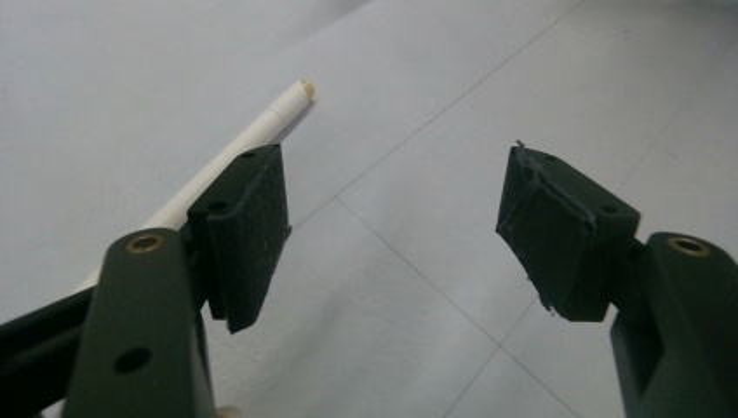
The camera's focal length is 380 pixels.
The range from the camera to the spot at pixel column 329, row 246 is 161 mm.
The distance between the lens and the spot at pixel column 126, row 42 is 222 mm.
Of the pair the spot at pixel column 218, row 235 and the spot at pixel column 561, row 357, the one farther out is the spot at pixel column 561, row 357.
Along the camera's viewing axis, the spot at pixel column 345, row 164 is 183 mm out.
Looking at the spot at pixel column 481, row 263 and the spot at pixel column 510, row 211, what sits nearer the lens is the spot at pixel column 510, row 211.
